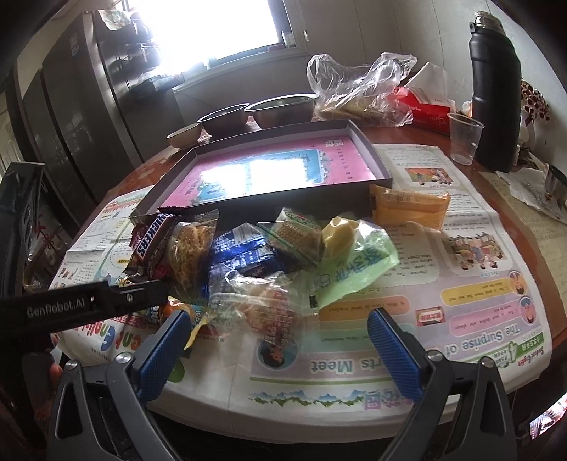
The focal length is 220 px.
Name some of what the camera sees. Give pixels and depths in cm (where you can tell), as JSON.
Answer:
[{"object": "green bag", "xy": [354, 262], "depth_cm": 13.9}, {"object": "clear plastic packet", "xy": [262, 305]}, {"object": "blue packet", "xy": [244, 255], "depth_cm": 16.4}, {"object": "orange packet", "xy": [407, 206], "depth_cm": 15.7}]

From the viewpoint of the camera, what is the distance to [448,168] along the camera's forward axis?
231 millimetres

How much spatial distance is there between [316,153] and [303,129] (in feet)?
0.262

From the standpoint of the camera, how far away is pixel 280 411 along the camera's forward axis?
0.334 ft

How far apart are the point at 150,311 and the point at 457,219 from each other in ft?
0.964

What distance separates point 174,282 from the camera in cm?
17.2

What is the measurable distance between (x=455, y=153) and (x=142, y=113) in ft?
4.253

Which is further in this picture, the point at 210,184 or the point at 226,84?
the point at 226,84

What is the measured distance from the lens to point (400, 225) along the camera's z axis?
18.2cm

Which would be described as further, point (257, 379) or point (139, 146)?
point (139, 146)

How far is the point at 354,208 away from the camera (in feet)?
0.632

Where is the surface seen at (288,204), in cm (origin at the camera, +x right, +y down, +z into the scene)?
(0.6, -3.9, 19.5)

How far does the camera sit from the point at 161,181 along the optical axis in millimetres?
296

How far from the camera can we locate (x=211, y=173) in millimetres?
327

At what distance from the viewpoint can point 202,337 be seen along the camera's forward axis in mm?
146

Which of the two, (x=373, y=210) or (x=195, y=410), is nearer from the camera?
(x=195, y=410)

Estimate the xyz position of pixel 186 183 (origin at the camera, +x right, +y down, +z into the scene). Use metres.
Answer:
(-0.154, -0.105, 0.321)

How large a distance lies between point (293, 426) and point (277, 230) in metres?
0.134
